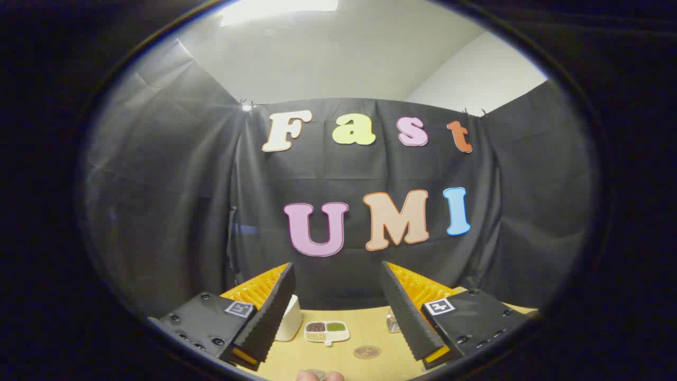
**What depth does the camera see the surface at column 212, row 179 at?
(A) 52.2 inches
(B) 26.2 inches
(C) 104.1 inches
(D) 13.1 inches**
(B) 26.2 inches

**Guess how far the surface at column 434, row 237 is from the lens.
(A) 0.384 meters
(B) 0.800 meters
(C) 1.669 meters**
(B) 0.800 meters

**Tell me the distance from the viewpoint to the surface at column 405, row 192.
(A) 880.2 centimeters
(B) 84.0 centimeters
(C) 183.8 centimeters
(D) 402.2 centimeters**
(B) 84.0 centimeters

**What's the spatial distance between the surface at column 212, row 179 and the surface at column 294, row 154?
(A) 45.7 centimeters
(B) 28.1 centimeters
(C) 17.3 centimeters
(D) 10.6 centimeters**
(A) 45.7 centimeters

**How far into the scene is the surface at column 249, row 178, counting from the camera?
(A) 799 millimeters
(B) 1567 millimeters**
(A) 799 millimeters

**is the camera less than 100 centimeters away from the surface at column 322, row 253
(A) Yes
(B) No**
(A) Yes

